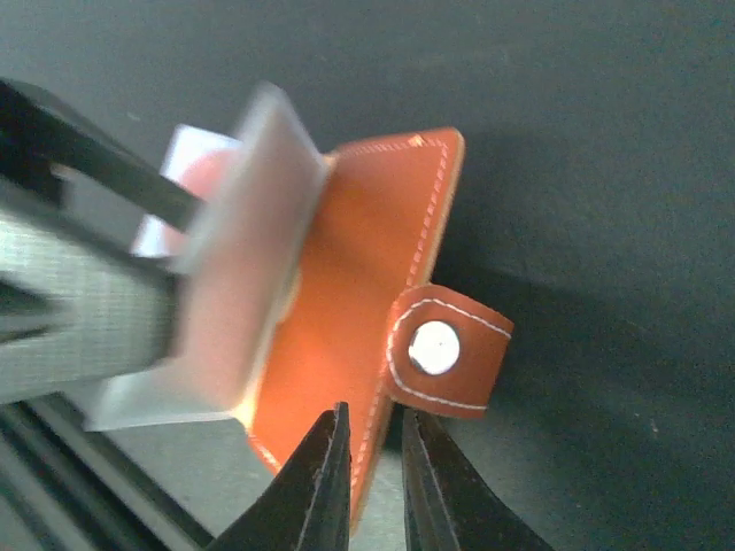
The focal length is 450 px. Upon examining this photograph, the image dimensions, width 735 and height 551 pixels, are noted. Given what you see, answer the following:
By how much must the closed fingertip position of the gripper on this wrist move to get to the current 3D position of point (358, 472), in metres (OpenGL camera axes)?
(-0.004, -0.014, -0.012)

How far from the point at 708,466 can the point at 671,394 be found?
0.018 meters

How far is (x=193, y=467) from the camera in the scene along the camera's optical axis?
0.574 ft

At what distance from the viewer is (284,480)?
6.4 centimetres

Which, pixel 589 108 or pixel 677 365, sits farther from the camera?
pixel 589 108

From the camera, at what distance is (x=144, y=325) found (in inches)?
2.82

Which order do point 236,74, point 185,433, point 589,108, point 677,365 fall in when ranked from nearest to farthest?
1. point 677,365
2. point 589,108
3. point 185,433
4. point 236,74

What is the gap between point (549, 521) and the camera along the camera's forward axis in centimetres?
12.1

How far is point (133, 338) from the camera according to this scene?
0.236 feet

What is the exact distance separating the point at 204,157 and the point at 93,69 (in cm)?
14.1

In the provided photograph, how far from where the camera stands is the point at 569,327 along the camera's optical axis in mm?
128

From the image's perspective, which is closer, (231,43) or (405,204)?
(405,204)

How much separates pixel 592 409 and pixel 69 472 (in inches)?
8.73

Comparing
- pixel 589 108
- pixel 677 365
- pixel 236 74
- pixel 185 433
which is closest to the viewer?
pixel 677 365

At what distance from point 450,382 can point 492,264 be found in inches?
2.13

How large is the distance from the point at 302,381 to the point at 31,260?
0.258ft

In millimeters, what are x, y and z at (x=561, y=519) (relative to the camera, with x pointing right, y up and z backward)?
(53, -65, -120)

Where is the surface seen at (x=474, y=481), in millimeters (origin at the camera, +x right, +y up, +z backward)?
(16, -29, -63)

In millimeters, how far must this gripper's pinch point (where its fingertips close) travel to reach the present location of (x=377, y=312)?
32

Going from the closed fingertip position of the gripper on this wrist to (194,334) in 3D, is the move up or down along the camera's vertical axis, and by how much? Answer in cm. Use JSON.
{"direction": "up", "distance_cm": 1.8}

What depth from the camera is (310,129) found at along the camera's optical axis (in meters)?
0.181

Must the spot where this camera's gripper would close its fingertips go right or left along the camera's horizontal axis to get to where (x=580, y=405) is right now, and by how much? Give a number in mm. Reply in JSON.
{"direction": "right", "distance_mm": 57}

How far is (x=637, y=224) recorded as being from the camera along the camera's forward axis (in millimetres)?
125

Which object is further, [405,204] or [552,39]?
[552,39]

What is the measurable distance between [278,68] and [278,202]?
3.88 inches

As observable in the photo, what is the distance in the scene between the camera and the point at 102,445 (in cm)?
19.9

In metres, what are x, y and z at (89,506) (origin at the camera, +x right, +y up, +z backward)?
(-0.121, -0.101, -0.196)
